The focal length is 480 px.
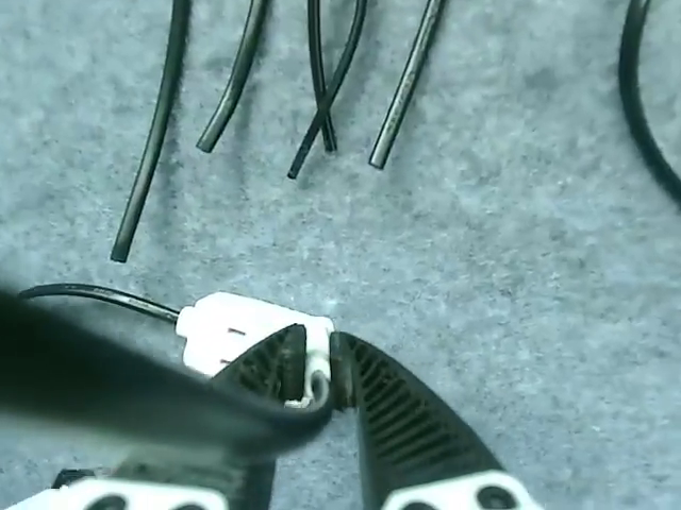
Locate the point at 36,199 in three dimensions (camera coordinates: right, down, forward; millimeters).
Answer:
(-126, -23, 192)

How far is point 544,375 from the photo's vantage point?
0.169m

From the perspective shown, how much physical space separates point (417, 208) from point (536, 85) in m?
0.052

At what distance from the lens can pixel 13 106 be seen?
18.5 cm

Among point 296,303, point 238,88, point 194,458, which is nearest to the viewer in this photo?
point 194,458

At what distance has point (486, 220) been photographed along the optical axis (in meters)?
0.161

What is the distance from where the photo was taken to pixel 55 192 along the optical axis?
0.623 feet

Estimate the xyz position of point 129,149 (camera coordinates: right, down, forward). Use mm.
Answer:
(-83, -40, 180)

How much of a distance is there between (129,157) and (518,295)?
0.492 ft

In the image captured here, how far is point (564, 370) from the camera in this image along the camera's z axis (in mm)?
167

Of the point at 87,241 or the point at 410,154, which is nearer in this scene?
the point at 410,154

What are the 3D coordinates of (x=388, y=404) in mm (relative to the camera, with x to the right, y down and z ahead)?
(8, 31, 100)

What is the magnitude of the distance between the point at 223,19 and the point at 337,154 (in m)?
0.059

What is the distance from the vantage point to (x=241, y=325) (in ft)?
0.525

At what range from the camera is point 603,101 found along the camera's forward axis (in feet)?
0.479

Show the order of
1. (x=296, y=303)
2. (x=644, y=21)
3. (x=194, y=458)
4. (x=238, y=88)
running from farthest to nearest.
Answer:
(x=296, y=303)
(x=238, y=88)
(x=644, y=21)
(x=194, y=458)

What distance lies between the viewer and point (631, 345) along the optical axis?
16.1cm

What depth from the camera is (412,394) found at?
0.102 m

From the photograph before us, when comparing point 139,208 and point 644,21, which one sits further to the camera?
point 139,208

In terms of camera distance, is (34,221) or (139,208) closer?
(139,208)

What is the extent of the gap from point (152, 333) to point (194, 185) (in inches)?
2.53

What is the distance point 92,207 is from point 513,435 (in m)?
0.182

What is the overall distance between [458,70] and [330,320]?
0.095 m
